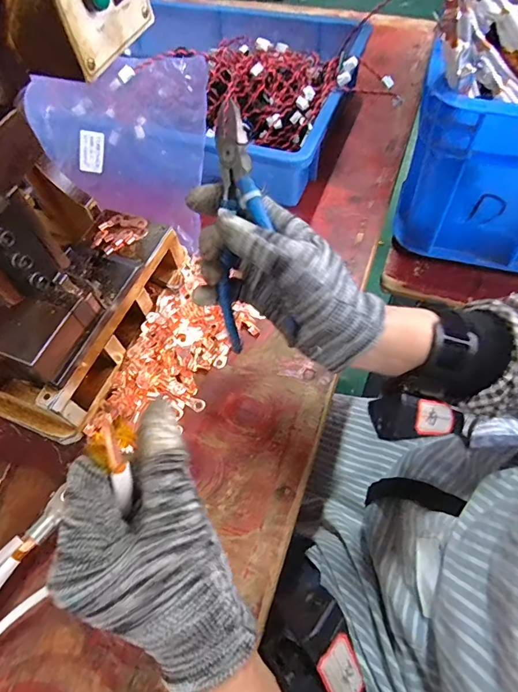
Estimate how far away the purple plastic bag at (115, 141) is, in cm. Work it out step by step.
Edge pixels: (192, 57), (192, 251)
Physical size ~ 21.5 cm
Size in the image = 251 - 57 = 194 px
Focal length ~ 420 px
Distance from the camera = focal length * physical size / size in the image = 420 * 21.5 / 194 = 46.5 cm
